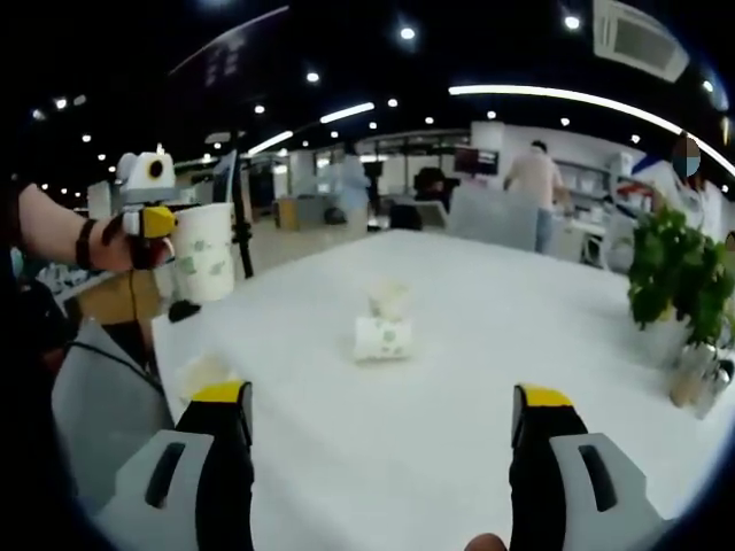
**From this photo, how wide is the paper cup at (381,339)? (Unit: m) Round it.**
0.06 meters

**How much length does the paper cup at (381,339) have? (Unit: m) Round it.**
0.08 meters

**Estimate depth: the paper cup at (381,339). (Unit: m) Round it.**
0.34 meters

